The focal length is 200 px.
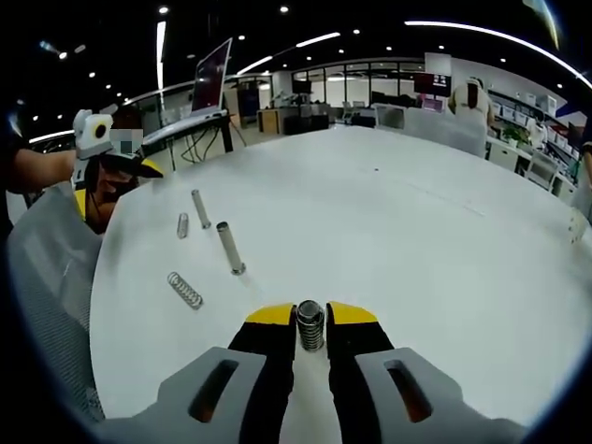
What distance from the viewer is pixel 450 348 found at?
0.098 meters

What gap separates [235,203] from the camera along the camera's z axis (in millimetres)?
326

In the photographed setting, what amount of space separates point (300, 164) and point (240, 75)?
6.255 metres

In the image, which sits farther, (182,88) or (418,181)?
(182,88)

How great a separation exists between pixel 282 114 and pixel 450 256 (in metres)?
5.284

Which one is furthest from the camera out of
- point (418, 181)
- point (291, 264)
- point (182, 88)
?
point (182, 88)

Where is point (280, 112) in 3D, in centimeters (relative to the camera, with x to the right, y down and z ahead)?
(-43.1, -280.4, 454.7)

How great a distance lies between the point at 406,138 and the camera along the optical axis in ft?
2.555

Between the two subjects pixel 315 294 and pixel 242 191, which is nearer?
pixel 315 294

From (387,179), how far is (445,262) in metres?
0.238

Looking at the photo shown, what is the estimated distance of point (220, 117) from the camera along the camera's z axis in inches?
18.70

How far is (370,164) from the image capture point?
45.0 centimetres

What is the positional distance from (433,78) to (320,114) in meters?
3.512

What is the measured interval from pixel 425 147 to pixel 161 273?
0.896 meters

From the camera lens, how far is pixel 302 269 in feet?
0.643

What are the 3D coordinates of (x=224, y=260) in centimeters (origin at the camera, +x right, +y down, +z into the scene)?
(-8.1, 4.4, 21.3)

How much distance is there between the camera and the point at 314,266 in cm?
19.7

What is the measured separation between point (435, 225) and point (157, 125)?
6.229 metres

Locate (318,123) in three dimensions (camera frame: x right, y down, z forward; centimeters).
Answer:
(58.6, -264.2, 486.4)

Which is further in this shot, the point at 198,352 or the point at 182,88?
the point at 182,88

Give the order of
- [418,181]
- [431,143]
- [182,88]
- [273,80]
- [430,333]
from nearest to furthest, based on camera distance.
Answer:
[430,333] < [418,181] < [431,143] < [182,88] < [273,80]

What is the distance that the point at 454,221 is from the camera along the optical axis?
0.769ft

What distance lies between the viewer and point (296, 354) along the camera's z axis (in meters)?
0.123
